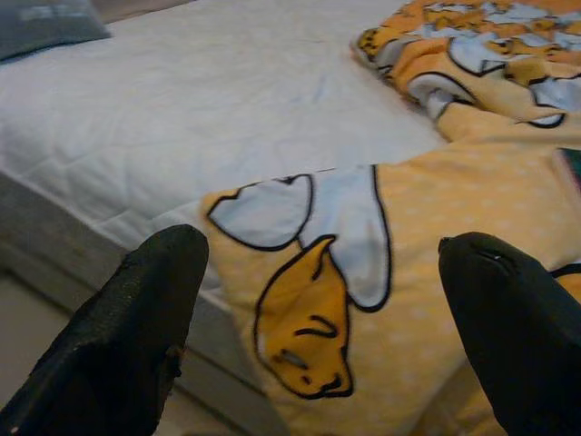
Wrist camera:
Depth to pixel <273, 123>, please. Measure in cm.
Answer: About 54.1 cm
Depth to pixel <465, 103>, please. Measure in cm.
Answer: About 48.0 cm
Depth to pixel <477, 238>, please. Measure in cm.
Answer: About 8.9 cm
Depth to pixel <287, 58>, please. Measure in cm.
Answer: About 76.4 cm
